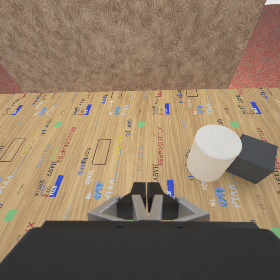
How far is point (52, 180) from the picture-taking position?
0.248 metres

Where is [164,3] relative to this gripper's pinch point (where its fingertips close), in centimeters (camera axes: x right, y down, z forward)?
(7.1, -47.2, 33.1)

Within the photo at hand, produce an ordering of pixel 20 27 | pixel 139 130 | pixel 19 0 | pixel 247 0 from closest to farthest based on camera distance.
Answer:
pixel 139 130
pixel 247 0
pixel 19 0
pixel 20 27

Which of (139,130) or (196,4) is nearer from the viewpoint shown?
(139,130)

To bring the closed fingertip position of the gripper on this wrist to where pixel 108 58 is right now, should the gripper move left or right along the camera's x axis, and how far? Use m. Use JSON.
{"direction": "left", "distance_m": 0.134}

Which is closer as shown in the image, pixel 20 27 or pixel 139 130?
pixel 139 130

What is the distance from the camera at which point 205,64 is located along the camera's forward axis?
614 millimetres

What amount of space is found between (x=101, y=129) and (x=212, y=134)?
0.203 m

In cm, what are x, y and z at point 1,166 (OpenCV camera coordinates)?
(-24.6, 4.8, 27.2)

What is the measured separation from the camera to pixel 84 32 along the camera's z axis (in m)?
0.557

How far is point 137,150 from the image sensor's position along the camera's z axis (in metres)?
0.270

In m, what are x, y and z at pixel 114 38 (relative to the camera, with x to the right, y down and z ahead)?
(-0.093, -0.375, 0.563)

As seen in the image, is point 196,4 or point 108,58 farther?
point 108,58

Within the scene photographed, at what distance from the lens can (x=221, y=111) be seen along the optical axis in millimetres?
310

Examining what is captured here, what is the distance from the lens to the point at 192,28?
1.710ft

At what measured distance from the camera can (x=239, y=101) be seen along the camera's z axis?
32.3 cm

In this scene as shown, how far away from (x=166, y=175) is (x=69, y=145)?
187 mm

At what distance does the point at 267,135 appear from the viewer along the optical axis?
26.7 centimetres

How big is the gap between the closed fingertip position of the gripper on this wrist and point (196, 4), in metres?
0.593

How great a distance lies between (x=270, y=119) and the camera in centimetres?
28.8

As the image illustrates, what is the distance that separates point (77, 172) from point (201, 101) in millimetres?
284

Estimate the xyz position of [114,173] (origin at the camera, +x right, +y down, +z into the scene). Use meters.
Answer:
(-0.041, 0.054, 0.246)

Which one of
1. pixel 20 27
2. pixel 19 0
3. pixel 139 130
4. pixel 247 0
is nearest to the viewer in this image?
pixel 139 130

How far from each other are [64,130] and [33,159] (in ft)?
0.251

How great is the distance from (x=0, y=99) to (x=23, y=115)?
116 mm

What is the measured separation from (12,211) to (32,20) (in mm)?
643
